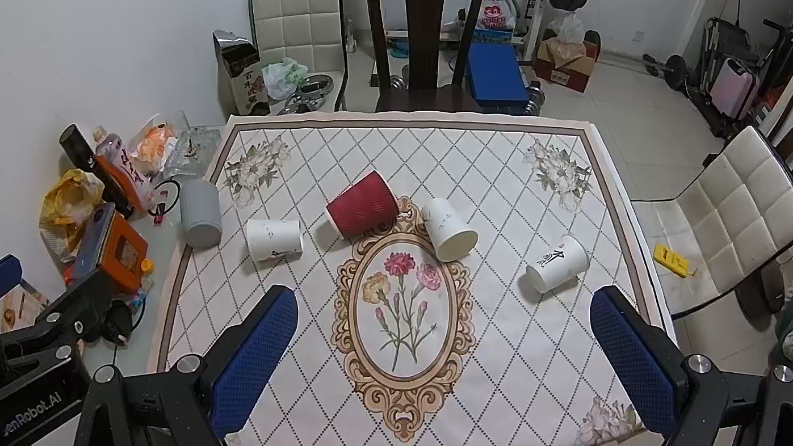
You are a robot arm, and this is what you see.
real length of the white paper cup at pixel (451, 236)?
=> I'd guess 0.105 m.
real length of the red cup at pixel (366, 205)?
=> I'd guess 0.106 m.
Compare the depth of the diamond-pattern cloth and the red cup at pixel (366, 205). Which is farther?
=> The red cup is more distant.
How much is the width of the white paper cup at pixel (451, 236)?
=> It measures about 0.058 m.
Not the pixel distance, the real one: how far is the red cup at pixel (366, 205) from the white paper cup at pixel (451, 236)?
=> 0.144 m
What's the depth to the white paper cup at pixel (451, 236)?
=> Looks like 0.523 m.
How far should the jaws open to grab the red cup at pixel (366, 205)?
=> 0.075 m or so.
